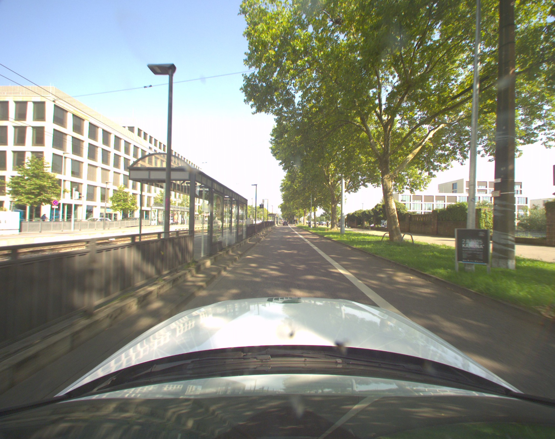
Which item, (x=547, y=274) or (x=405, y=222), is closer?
(x=547, y=274)

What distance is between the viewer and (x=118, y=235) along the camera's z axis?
54.2ft

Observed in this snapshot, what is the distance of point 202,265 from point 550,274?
901 cm

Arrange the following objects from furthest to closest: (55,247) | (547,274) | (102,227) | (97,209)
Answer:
(97,209) > (102,227) > (55,247) > (547,274)

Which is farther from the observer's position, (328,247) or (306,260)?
(328,247)

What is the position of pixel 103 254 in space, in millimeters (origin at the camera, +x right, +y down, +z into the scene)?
(-5234, 1047, 6126)

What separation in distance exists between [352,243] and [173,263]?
380 inches

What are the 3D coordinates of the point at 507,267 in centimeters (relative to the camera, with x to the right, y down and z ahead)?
(625, 135, 574)

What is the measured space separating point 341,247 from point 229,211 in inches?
246

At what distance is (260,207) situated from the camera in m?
27.8

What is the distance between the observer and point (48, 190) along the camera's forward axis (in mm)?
23771

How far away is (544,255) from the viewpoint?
872cm

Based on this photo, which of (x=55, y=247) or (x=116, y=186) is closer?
(x=55, y=247)

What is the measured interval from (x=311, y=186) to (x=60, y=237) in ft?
87.4

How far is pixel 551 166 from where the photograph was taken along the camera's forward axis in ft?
40.2

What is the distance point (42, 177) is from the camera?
2435 centimetres

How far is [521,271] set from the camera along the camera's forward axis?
17.9ft

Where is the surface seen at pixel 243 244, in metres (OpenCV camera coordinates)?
(-2.16, 1.48, 11.84)

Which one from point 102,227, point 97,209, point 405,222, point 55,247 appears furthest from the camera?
point 97,209

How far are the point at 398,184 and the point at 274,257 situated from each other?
22.4 metres

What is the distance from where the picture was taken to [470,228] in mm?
5416

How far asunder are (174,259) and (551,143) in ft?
66.4

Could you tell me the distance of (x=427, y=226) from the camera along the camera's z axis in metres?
22.8
